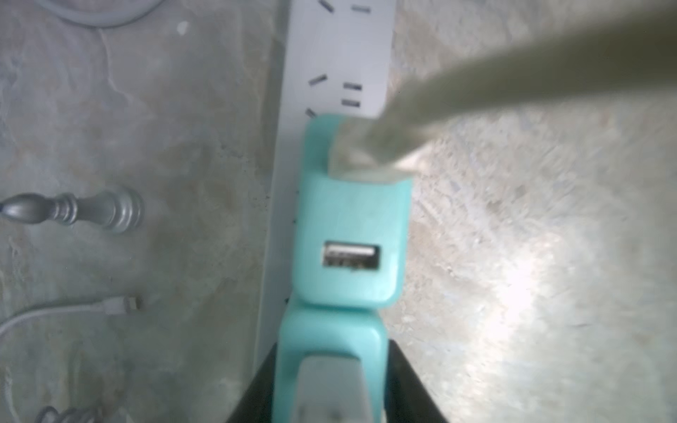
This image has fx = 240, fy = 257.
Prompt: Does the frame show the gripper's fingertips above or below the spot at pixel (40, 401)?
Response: In the frame, the gripper's fingertips are above the spot at pixel (40, 401).

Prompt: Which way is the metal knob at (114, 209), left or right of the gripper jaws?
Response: Left.

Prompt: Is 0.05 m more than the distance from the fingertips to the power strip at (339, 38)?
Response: no

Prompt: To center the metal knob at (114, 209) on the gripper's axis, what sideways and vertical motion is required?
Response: Move the gripper 0.130 m left and 0.028 m up.

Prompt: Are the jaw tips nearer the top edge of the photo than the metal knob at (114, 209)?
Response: No.

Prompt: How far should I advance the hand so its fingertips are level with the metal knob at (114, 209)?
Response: Around 0.065 m forward.

